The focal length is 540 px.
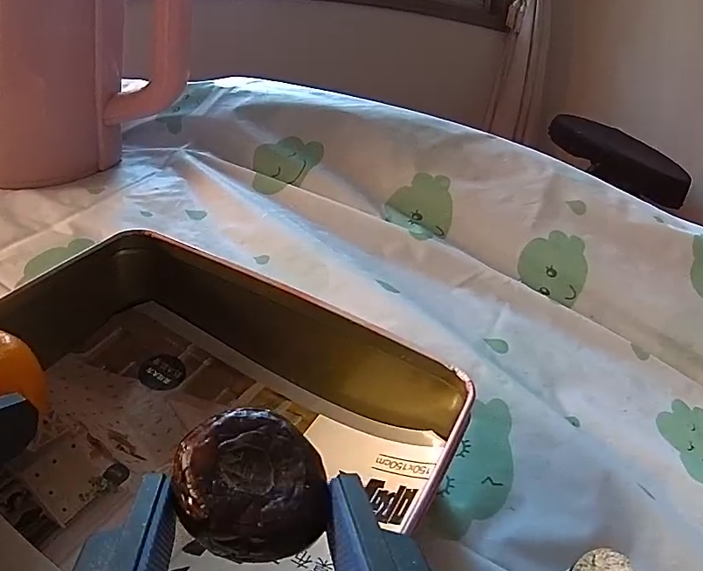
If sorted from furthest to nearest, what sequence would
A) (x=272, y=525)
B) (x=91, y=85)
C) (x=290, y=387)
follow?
1. (x=91, y=85)
2. (x=290, y=387)
3. (x=272, y=525)

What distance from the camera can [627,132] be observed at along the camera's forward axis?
2107mm

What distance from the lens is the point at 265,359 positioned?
209mm

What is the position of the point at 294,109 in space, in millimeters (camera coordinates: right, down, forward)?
(-37, -129, 376)

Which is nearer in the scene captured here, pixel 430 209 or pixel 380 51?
pixel 430 209

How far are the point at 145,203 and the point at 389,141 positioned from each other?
166 mm

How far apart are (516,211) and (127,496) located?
276mm

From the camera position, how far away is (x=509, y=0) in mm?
1965

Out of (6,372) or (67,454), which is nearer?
(6,372)

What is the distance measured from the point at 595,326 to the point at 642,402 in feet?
0.19

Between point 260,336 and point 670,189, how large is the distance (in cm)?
192.4

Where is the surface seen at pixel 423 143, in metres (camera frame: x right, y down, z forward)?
(0.051, -0.096, 0.355)

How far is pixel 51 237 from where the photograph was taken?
266 millimetres

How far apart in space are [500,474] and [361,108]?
10.81 inches

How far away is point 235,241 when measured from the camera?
0.30m

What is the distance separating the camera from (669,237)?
0.32m

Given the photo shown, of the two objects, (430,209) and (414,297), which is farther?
(430,209)

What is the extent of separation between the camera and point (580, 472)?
19.7 cm

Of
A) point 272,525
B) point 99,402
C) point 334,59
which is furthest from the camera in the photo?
point 334,59

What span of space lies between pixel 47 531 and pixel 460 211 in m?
0.29

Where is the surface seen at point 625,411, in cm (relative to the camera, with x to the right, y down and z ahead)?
(14.3, 5.8, 24.4)

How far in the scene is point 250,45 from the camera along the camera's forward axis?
1255 mm

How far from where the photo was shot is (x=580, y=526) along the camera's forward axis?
6.91 inches
